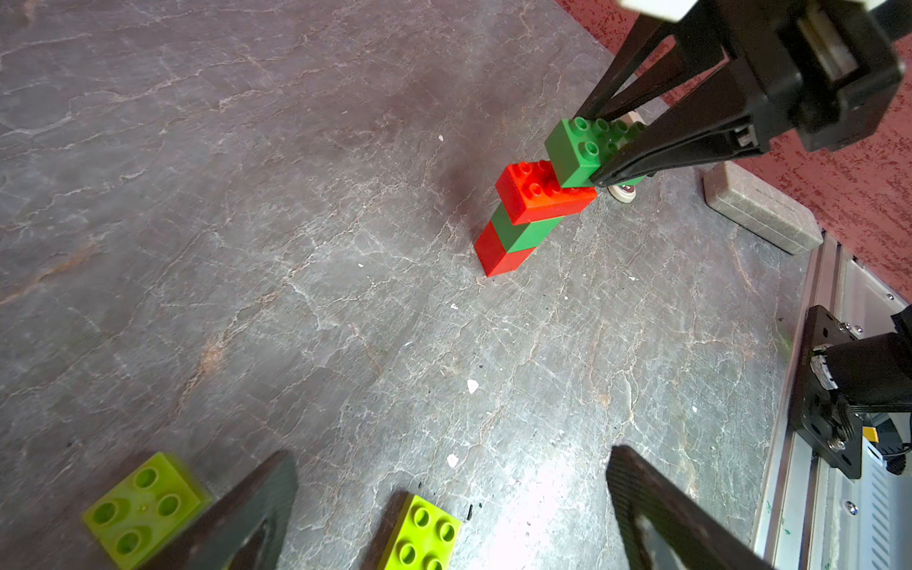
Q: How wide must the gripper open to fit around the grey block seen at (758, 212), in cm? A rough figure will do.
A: 7 cm
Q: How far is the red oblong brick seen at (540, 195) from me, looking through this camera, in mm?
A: 199 mm
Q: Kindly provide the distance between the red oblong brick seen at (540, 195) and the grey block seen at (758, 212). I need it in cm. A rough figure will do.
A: 44 cm
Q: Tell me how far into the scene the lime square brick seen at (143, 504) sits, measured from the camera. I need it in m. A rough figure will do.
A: 0.14 m
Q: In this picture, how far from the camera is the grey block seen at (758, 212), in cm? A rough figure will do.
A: 44 cm
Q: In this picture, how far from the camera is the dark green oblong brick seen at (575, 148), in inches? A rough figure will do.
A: 7 in
